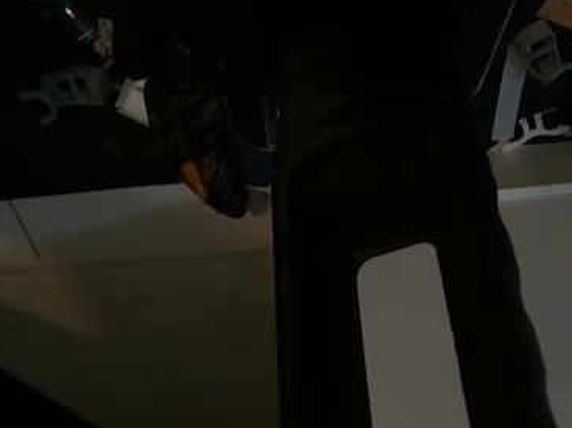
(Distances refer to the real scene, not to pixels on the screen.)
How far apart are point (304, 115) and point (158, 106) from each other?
520mm

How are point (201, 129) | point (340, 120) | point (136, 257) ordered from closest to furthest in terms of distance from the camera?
point (340, 120) → point (201, 129) → point (136, 257)

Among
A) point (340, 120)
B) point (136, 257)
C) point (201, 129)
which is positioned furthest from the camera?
point (136, 257)

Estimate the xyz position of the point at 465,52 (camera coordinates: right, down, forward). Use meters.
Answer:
(0.022, -0.020, 0.077)

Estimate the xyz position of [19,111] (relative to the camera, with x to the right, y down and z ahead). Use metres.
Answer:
(-0.269, -0.104, 0.622)

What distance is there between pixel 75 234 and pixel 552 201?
0.550m

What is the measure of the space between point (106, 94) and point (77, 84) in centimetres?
2.9

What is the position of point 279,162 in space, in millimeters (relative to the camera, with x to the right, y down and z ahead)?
(-1, -5, 65)

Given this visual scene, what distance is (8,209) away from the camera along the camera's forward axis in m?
0.716

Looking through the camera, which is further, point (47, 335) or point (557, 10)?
point (47, 335)

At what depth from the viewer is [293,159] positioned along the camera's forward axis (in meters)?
0.063

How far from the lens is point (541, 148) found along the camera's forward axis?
708mm

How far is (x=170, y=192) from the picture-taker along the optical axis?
70.2 cm

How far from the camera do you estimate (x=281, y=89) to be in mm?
69

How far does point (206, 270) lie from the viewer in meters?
0.785

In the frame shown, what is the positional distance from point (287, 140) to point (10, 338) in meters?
0.905

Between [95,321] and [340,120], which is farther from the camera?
[95,321]

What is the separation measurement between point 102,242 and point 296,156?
72.9cm

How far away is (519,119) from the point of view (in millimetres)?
686

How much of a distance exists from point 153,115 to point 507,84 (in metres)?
0.371

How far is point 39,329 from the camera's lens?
2.783 feet

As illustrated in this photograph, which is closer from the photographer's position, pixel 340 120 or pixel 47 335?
pixel 340 120

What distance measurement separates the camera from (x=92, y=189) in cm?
70.6
